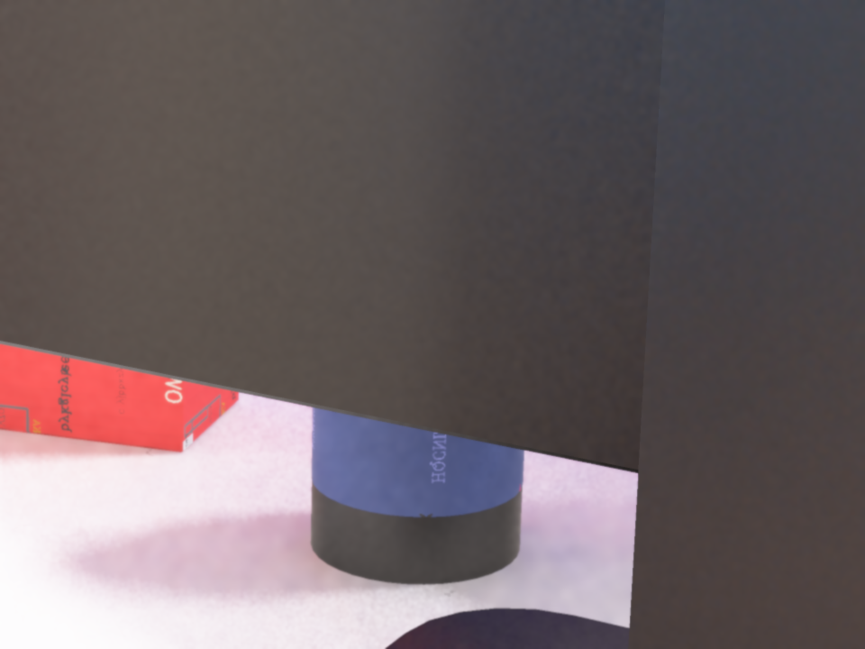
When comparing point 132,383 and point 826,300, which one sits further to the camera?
point 132,383

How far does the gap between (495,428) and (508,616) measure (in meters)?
0.111

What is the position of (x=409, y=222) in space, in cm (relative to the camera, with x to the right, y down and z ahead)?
(-0.3, -1.5, 38.5)

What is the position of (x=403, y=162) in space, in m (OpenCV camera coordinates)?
(-0.004, -0.024, 0.383)

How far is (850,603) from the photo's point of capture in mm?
339

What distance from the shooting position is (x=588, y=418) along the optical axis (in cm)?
38.0

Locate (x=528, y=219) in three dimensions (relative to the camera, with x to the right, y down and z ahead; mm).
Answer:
(14, -15, 376)

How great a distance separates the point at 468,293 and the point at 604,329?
2.2cm

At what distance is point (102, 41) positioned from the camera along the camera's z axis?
403 mm

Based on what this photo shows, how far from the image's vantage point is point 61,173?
0.413 metres

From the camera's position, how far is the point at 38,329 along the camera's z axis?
1.388 feet

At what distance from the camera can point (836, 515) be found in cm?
33.6

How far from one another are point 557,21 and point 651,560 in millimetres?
77

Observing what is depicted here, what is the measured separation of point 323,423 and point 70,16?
15.2 centimetres

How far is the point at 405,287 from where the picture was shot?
1.275 ft

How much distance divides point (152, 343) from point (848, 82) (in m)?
0.137

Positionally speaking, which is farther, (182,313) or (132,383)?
(132,383)

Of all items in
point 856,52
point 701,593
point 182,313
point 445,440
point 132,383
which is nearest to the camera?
point 856,52

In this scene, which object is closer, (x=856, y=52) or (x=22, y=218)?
(x=856, y=52)

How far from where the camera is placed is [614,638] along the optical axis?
0.482 metres

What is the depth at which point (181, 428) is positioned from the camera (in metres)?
0.601

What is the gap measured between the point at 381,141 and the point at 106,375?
23.2 cm

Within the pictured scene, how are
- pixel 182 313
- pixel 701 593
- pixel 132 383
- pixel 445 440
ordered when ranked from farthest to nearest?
pixel 132 383
pixel 445 440
pixel 182 313
pixel 701 593
